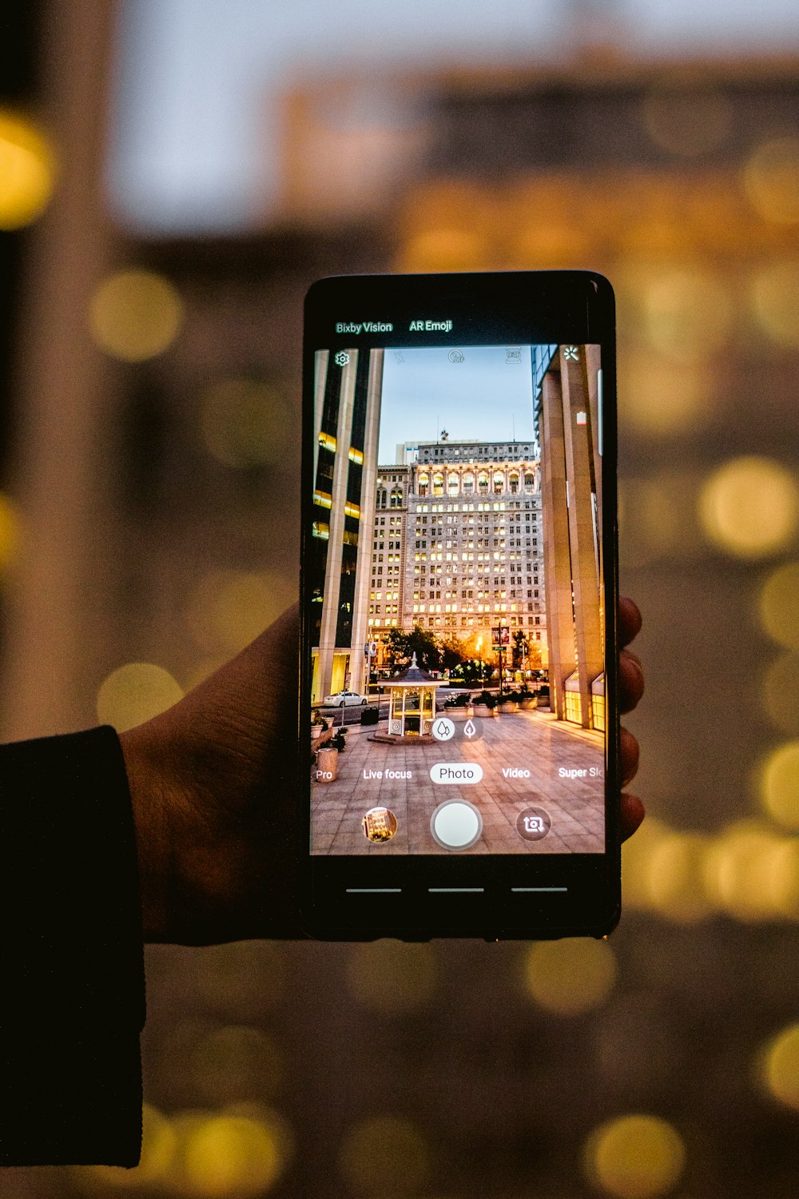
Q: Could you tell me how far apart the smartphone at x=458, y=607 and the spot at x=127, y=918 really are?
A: roughly 105 mm
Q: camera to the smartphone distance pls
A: Depth: 206 mm.
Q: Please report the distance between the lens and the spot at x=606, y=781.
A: The camera is 200 mm from the spot at x=606, y=781.
